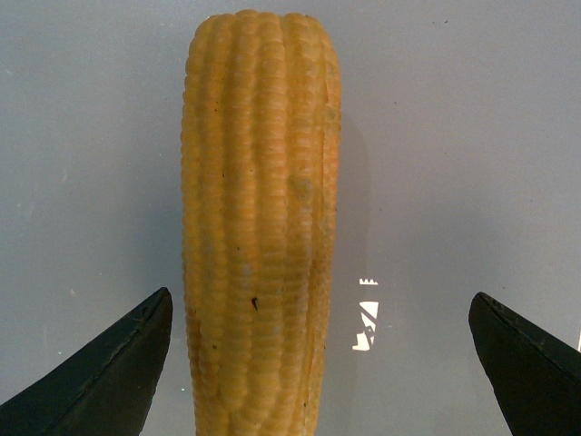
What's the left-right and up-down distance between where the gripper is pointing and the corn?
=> 1.6 cm to the left, 2.0 cm up
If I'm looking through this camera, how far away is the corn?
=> approximately 9.7 cm
